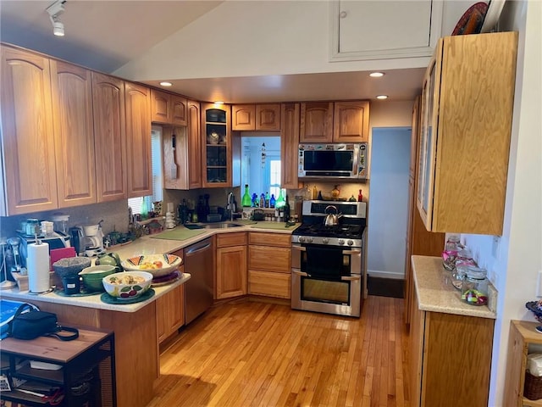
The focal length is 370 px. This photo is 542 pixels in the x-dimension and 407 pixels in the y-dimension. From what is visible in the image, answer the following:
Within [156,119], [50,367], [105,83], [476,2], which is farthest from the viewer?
[156,119]

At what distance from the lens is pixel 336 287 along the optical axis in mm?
3994

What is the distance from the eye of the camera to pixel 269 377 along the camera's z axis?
2.92 meters

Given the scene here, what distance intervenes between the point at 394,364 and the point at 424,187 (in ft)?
5.44

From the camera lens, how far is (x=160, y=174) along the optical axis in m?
4.19

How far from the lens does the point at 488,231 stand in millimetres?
1873

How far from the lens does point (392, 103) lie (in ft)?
13.9

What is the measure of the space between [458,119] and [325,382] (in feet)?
6.96

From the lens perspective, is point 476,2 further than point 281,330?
No

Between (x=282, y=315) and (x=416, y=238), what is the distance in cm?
163

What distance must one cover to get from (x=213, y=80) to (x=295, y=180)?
1651mm

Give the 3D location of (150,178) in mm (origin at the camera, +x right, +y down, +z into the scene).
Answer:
(-1120, -232, 3465)

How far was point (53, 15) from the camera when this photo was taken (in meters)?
2.22

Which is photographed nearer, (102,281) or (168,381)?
(102,281)

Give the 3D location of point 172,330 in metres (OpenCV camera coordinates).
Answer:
(-0.88, 1.13, 3.34)

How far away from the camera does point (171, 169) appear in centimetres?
415

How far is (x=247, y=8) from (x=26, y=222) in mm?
2213

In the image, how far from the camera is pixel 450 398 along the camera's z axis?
1.95 metres

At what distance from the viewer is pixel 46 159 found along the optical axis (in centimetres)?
235

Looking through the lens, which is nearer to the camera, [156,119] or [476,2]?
[476,2]

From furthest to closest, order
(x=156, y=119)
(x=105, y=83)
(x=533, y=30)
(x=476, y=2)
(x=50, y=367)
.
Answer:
(x=156, y=119) > (x=105, y=83) > (x=476, y=2) > (x=50, y=367) > (x=533, y=30)

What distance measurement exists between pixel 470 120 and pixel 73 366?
2.33 m

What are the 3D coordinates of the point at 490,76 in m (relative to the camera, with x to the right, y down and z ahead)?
(1.05, -0.60, 1.78)
